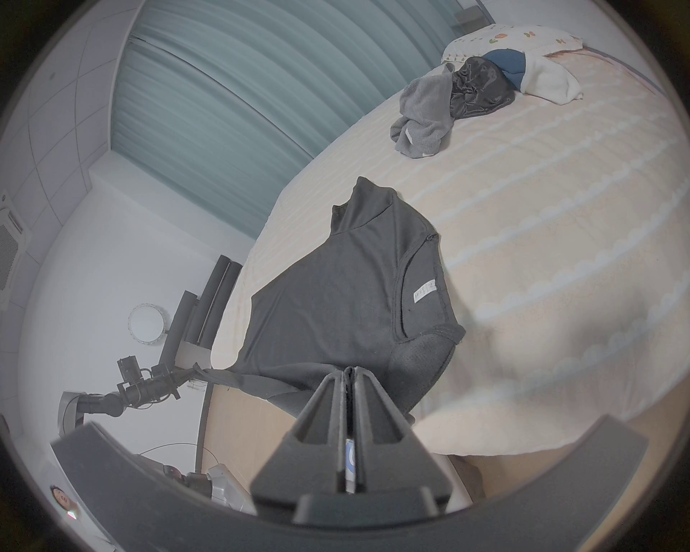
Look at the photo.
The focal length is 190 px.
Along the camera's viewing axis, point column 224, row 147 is 1423 mm out.
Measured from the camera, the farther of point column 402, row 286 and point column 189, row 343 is point column 189, row 343.
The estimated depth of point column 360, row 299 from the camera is 285 mm.
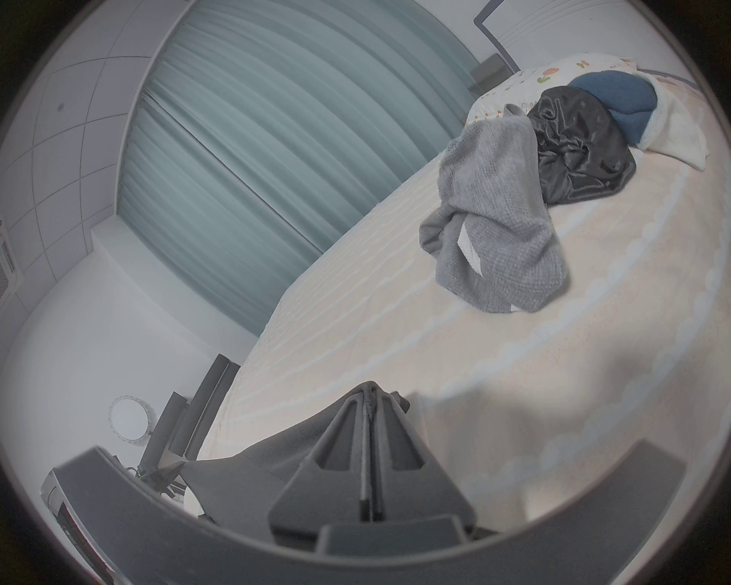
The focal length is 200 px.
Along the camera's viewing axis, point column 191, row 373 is 1616 mm out.
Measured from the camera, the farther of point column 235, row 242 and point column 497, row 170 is point column 235, row 242.
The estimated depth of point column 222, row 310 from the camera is 2139 mm.
